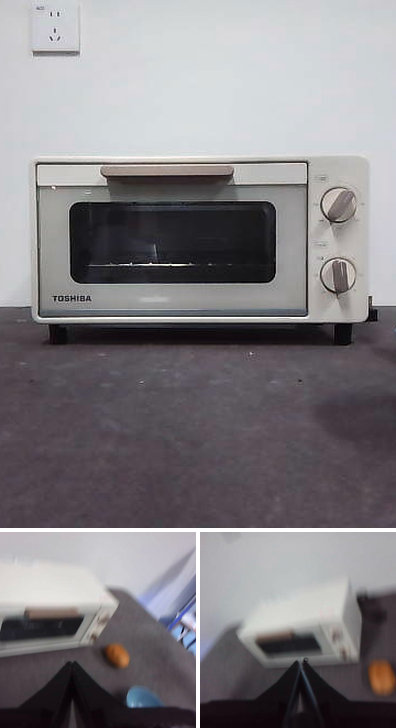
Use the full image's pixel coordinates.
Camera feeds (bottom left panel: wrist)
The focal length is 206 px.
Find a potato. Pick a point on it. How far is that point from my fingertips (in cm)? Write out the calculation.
Where the fingertips would meet: at (73, 676), depth ~ 12.3 cm
Potato: at (117, 655), depth ~ 66.6 cm
Forward = object depth - fingertip depth = 66.6 - 12.3 = 54.3 cm
Right of the fingertips ~ 14.7 cm
Down from the fingertips ~ 6.4 cm
Straight-line distance = sqrt(forward**2 + right**2 + down**2) = sqrt(54.3**2 + 14.7**2 + 6.4**2) = 56.6 cm
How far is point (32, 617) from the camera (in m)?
0.456
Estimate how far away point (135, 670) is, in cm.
71.4
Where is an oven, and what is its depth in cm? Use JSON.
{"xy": [36, 610], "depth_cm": 45.2}
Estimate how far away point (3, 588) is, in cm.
44.1
